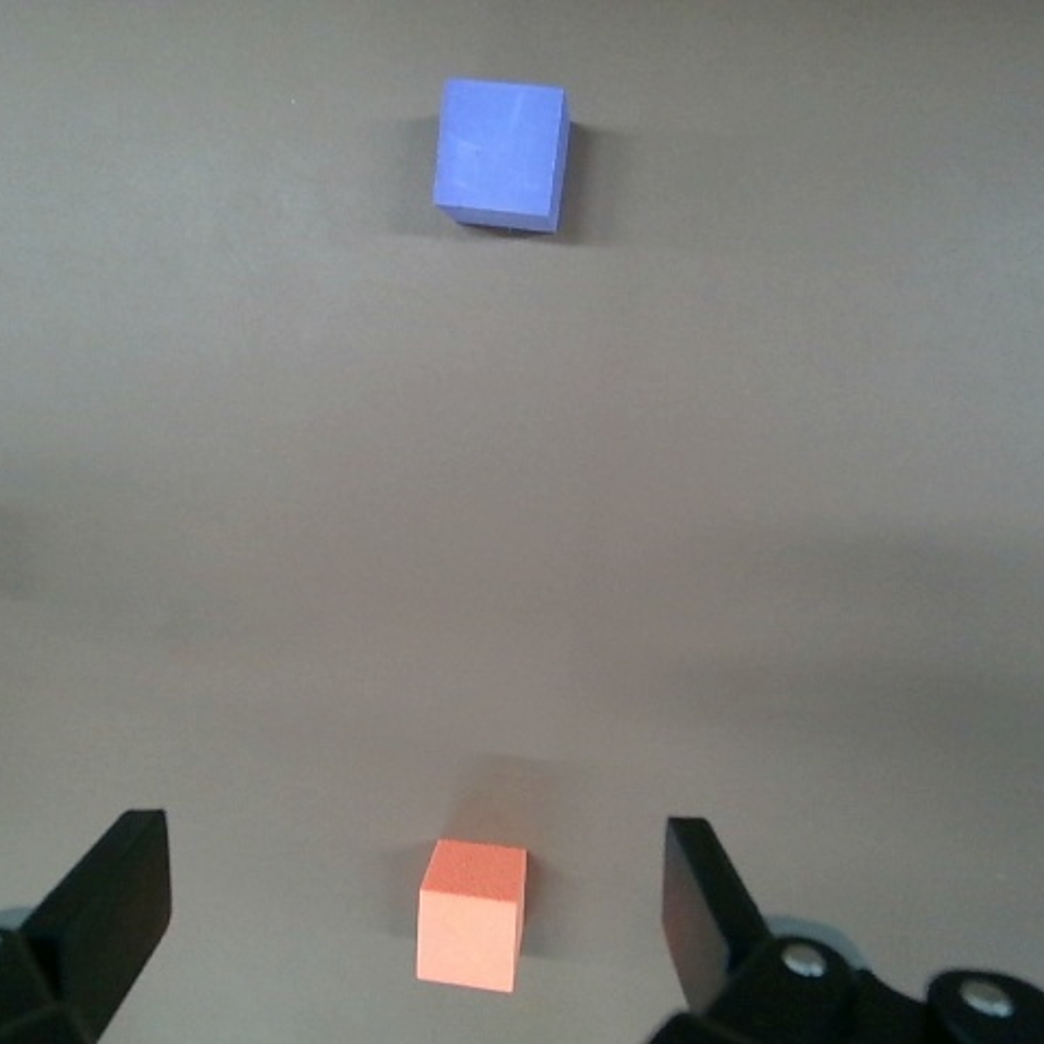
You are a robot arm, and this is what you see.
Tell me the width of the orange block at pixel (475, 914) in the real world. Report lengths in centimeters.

6.3

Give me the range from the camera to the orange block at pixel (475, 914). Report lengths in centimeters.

50.4

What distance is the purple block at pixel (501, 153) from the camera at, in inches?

16.4

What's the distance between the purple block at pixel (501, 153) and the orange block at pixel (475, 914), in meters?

0.428

